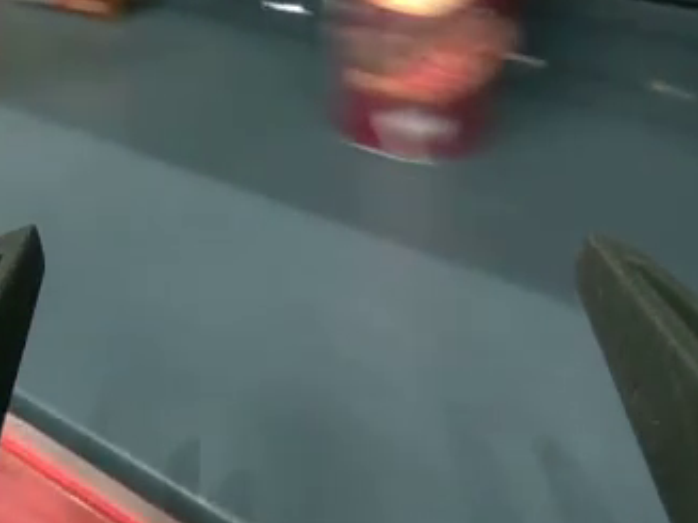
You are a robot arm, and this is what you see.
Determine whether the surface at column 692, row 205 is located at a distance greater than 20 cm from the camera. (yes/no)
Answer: Yes
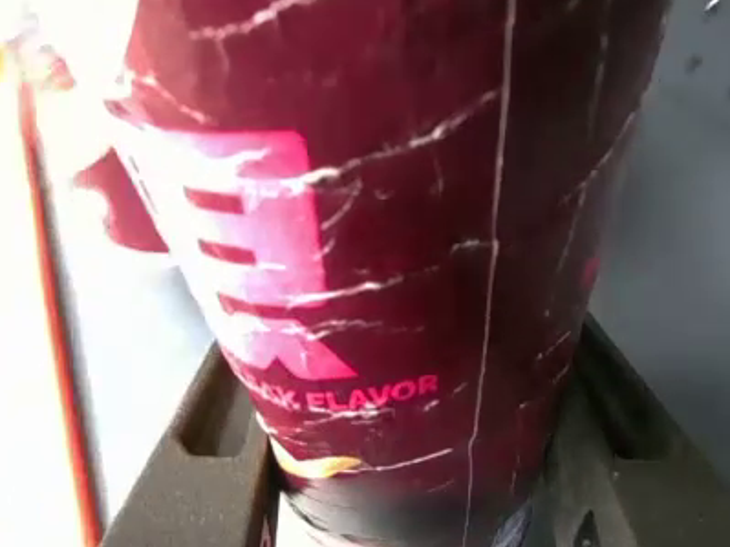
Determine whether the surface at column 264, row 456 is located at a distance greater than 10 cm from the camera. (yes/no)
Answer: No
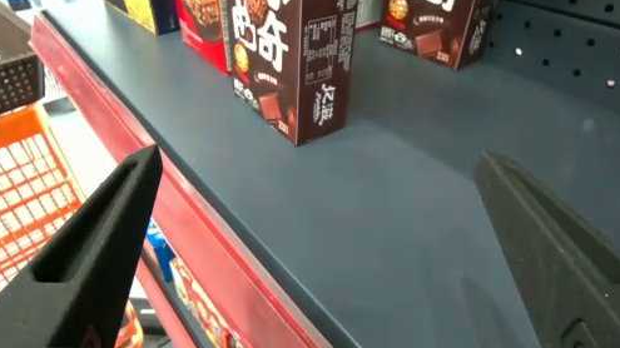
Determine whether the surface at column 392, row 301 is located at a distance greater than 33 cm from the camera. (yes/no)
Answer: No
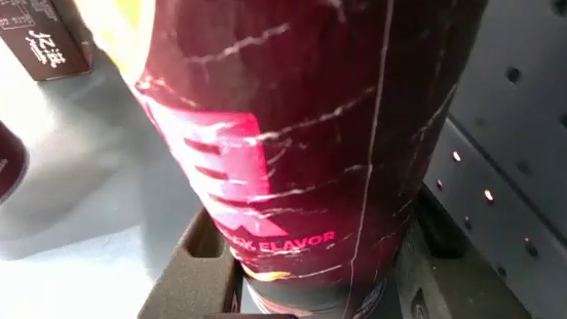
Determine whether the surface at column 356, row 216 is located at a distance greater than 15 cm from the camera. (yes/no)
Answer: No
